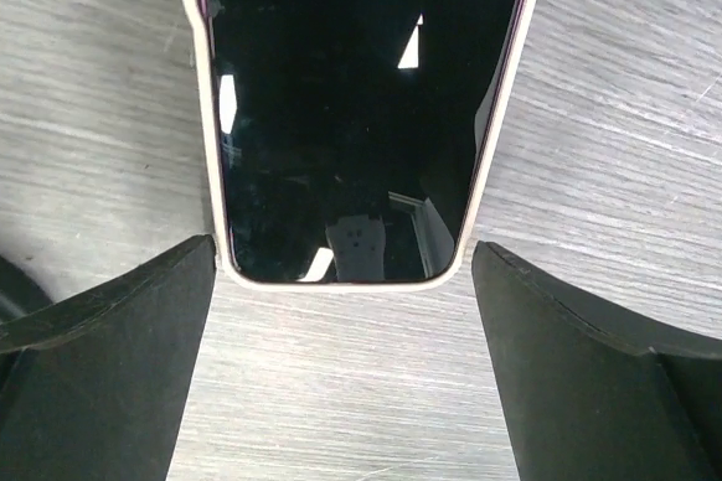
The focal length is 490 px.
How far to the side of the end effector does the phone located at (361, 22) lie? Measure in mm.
Around 5mm right.
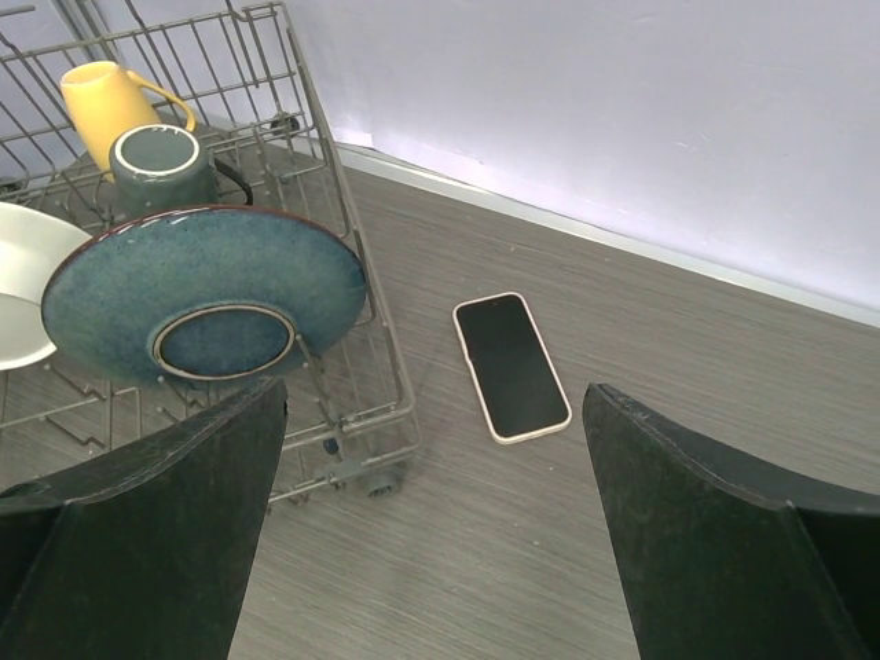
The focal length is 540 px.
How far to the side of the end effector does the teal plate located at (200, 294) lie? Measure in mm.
Around 146mm left.
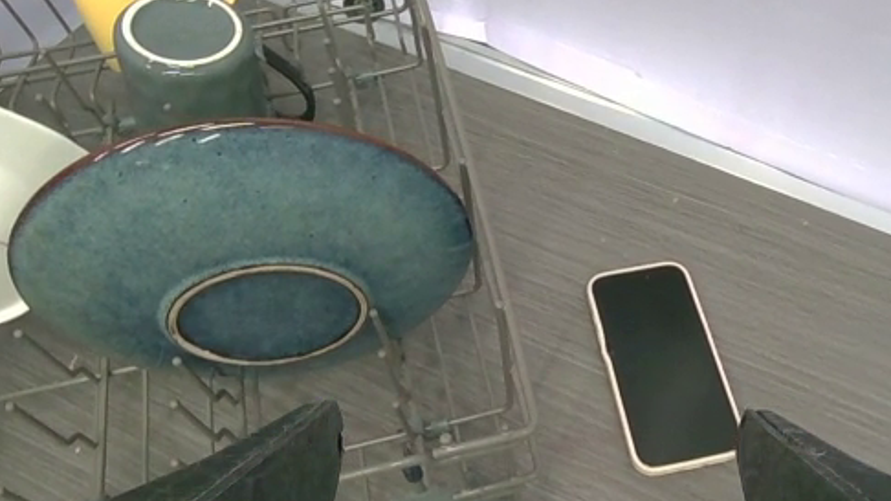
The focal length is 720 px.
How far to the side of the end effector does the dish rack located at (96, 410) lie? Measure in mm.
Around 297mm left.
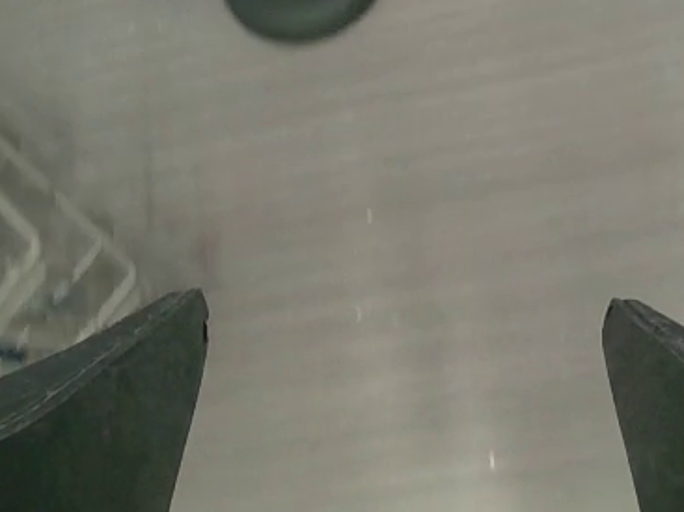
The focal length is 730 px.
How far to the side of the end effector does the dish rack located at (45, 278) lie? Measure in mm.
Around 227mm left.
